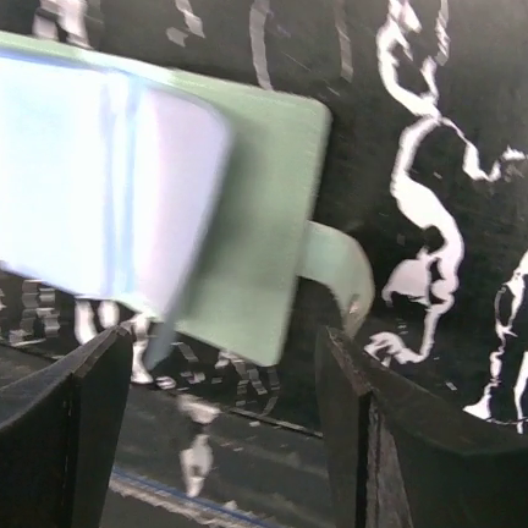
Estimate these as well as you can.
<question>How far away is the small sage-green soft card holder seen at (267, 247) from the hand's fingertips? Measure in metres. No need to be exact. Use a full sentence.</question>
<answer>The straight-line distance between the gripper tips and the small sage-green soft card holder is 0.06 m.</answer>
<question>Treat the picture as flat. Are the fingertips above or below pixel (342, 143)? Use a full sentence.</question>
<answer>The fingertips appear below pixel (342, 143) in the picture.</answer>
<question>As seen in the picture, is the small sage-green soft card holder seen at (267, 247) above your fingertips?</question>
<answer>Yes.</answer>
